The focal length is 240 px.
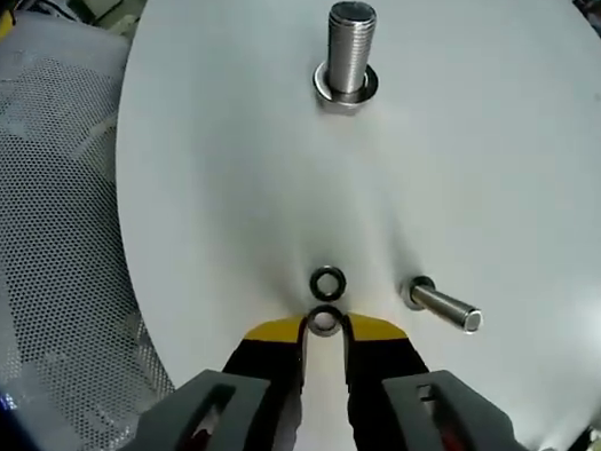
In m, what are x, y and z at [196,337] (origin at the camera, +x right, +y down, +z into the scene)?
(-0.068, 0.073, 0.135)

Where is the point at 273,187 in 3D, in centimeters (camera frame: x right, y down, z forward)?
(-1.6, -2.2, 13.5)

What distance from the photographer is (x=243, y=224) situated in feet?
0.445

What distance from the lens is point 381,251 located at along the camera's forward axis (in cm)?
12.8

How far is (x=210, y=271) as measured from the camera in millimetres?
136

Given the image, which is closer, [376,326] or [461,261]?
[376,326]

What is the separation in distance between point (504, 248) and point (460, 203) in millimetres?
49

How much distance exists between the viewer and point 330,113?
13.5cm

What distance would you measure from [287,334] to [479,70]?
22.9 cm

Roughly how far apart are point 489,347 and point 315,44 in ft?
0.830

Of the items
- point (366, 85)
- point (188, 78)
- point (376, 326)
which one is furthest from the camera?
point (188, 78)

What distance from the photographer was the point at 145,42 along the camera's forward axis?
6.21 inches

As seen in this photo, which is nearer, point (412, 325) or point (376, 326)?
point (376, 326)

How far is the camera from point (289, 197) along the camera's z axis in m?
0.134

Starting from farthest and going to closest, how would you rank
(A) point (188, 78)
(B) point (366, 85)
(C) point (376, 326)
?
1. (A) point (188, 78)
2. (B) point (366, 85)
3. (C) point (376, 326)

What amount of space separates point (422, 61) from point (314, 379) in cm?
23.0

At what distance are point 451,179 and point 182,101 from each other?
0.627 feet

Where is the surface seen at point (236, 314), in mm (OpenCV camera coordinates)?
(-38, 52, 133)

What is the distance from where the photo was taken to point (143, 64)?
0.154 metres

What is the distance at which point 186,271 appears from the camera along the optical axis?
137 millimetres

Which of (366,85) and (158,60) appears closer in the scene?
(366,85)

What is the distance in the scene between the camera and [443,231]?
12.5 centimetres

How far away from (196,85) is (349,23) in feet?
0.412
